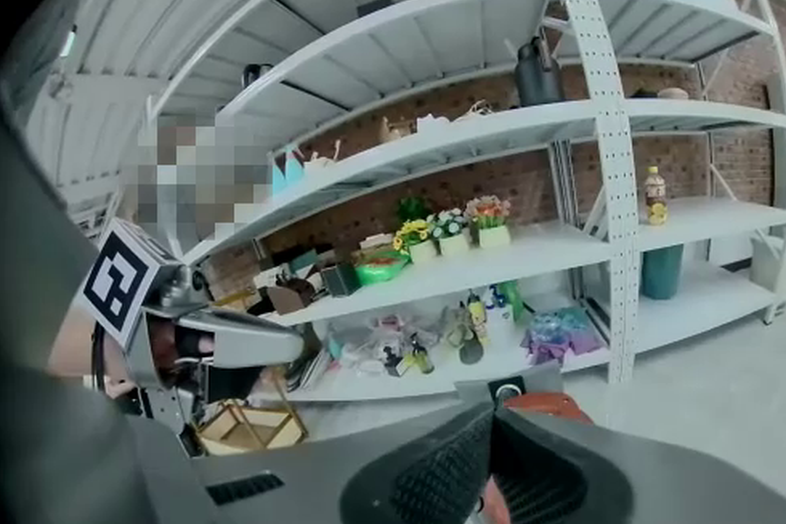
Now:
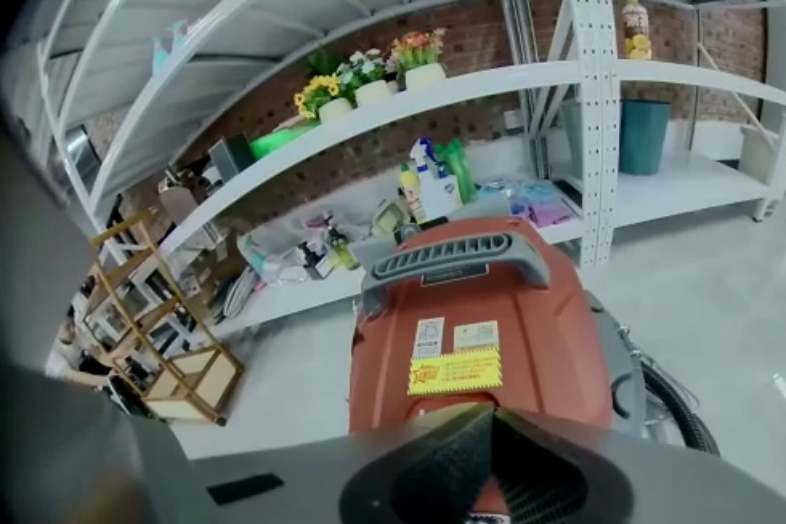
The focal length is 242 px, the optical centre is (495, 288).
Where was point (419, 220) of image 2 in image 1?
[481, 338]
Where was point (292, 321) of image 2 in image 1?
[362, 403]
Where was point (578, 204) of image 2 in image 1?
[606, 330]
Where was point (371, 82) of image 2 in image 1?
[453, 236]
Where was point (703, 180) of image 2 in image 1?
[715, 297]
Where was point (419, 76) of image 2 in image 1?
[490, 236]
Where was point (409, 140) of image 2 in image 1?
hidden
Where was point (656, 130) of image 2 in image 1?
[672, 264]
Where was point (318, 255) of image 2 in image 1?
[397, 357]
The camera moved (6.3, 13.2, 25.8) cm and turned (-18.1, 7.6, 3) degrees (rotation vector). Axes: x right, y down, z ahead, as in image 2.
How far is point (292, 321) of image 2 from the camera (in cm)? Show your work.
In image 1: (362, 403)
Lens distortion: too large to triangulate
Depth by eye ≈ 92.3 cm
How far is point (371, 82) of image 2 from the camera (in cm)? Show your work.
In image 1: (453, 236)
Lens distortion: too large to triangulate
Depth by eye ≈ 53.2 cm
